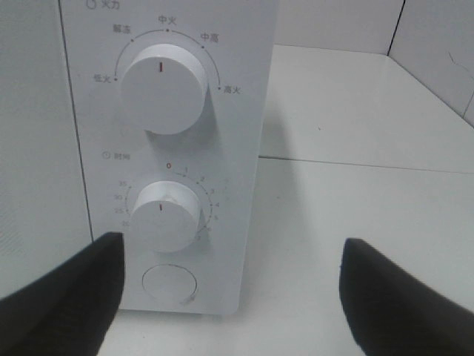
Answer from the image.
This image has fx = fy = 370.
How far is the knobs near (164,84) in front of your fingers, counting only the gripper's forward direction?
0.060 m
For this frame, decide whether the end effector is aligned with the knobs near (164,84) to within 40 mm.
Nope
